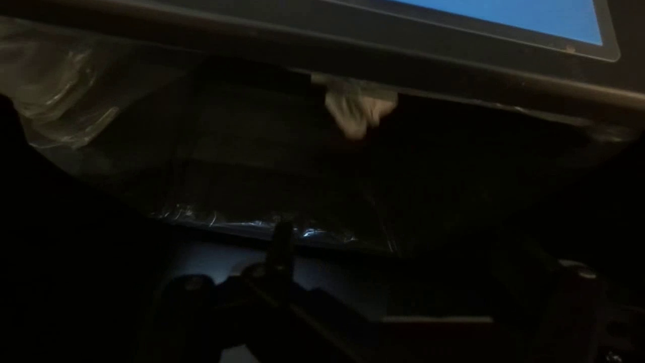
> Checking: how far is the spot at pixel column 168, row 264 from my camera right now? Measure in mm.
roughly 523 millimetres
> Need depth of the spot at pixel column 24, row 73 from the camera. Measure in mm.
roughly 226 millimetres
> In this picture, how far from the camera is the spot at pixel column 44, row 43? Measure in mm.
roughly 222 millimetres
